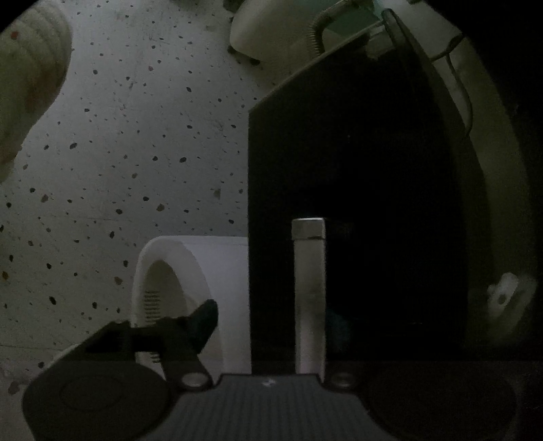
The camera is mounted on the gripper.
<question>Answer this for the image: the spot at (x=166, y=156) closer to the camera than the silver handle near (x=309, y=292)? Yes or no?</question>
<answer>no</answer>
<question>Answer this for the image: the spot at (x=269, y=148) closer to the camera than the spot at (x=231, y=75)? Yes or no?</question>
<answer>yes</answer>
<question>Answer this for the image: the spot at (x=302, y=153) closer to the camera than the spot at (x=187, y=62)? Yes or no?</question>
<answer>yes</answer>
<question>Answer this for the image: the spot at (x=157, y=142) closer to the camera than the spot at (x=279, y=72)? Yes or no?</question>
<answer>yes</answer>
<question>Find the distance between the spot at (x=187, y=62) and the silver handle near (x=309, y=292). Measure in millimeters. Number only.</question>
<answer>850</answer>
